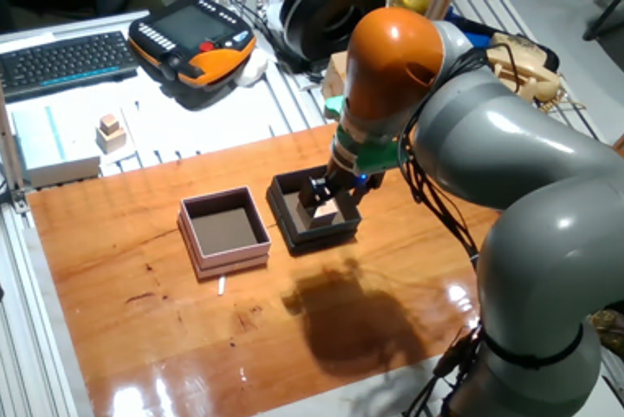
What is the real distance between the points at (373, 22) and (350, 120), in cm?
16.0
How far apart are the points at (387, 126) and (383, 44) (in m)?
0.142
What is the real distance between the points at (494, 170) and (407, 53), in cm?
21.9
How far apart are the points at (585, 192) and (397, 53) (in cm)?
33.0
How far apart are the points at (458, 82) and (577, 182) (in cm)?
20.1
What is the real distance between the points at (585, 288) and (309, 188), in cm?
59.9
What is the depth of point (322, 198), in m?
1.271
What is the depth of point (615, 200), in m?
0.715
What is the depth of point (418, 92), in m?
0.991
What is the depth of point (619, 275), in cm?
70.4
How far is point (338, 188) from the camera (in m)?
1.251
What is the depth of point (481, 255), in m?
0.764
